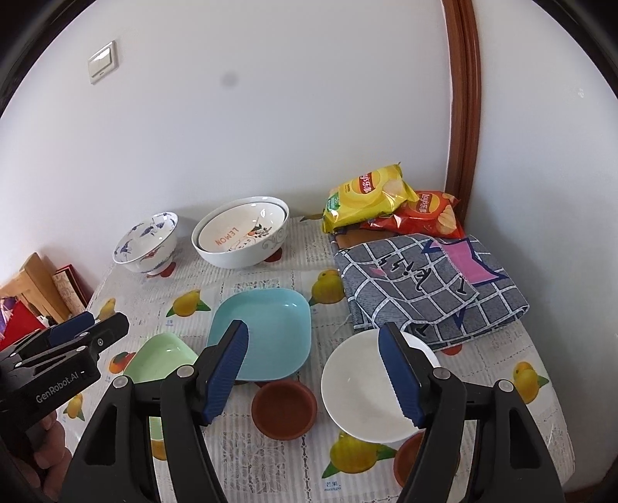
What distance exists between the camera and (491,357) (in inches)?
9.49

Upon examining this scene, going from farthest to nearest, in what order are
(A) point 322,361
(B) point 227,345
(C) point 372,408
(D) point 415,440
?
(A) point 322,361 → (C) point 372,408 → (D) point 415,440 → (B) point 227,345

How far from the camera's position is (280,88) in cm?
38.0

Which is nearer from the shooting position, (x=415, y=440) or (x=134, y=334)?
(x=415, y=440)

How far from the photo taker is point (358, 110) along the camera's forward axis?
0.426 metres

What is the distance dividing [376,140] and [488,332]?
0.443 metres

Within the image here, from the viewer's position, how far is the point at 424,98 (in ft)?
1.328

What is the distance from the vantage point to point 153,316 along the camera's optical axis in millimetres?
358

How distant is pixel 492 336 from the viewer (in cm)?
26.3

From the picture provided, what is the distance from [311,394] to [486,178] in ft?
1.873

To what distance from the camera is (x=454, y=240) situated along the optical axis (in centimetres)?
36.3

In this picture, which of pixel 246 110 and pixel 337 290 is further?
pixel 246 110

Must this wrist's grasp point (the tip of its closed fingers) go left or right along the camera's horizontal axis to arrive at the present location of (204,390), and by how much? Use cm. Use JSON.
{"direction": "left", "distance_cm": 3.6}

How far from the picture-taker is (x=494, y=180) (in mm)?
403

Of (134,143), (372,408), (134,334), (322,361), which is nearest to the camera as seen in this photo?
(372,408)

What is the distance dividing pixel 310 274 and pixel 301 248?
8.0 centimetres

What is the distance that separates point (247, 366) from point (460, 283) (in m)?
0.322

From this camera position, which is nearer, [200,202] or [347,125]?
[347,125]

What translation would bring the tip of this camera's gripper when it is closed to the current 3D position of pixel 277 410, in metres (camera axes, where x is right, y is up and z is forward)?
(-0.042, -0.125, 0.098)

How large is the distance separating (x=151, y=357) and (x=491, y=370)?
19.02 inches

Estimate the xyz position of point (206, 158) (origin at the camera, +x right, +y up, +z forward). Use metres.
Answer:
(-0.238, 0.234, 0.450)

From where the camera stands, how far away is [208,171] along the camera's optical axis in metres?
0.470

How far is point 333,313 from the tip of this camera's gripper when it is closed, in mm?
213

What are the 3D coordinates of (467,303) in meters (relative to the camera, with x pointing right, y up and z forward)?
(0.212, -0.054, 0.277)

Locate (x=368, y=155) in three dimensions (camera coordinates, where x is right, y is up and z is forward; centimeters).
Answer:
(12.4, 24.8, 49.3)

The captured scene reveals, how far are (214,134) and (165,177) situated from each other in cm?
15.9

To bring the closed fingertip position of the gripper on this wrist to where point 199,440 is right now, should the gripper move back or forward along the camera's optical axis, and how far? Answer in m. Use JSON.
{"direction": "back", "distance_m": 0.085}
